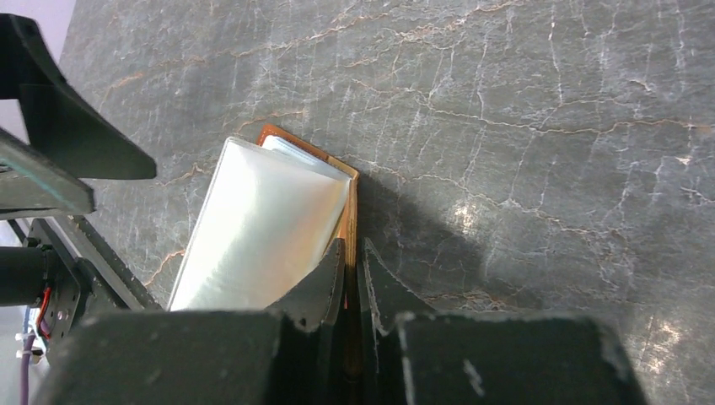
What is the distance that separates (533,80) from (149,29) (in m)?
0.376

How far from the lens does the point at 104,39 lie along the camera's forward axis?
432mm

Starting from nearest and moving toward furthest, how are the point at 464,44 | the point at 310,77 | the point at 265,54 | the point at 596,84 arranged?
the point at 596,84, the point at 464,44, the point at 310,77, the point at 265,54

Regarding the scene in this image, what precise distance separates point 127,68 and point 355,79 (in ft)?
1.019

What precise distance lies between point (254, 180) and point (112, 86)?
0.346 meters

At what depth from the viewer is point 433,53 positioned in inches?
6.82

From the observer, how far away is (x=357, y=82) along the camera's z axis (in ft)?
0.649

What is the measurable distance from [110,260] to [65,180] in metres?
0.216

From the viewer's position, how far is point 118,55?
0.400 m

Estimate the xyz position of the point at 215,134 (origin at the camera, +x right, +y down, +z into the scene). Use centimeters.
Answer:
(-10.4, -5.1, 26.9)

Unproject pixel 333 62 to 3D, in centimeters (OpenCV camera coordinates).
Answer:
(-1.3, -8.2, 21.0)

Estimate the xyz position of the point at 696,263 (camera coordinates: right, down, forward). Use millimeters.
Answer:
(105, 18, 111)

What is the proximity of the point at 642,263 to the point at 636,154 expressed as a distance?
0.037 metres

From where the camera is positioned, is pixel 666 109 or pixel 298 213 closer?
pixel 666 109

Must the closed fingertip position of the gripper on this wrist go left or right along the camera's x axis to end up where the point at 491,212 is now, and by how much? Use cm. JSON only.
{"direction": "right", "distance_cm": 5.7}

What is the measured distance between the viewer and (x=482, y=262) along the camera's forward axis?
5.80 inches

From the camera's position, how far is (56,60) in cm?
53.5

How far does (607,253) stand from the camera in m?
0.124

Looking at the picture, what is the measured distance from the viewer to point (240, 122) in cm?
25.4

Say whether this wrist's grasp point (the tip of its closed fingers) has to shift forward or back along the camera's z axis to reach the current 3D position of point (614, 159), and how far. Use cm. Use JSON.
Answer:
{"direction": "back", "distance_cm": 2.3}

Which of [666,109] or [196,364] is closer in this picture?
[196,364]

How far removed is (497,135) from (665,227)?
6.5 cm

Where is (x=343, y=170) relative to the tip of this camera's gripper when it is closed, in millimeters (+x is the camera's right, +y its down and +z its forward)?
(-5, -34, 34)

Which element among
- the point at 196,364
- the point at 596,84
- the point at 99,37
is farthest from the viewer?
the point at 99,37

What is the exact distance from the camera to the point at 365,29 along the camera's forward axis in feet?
0.656

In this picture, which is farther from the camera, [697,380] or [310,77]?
[310,77]

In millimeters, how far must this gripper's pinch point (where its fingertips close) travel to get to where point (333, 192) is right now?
29
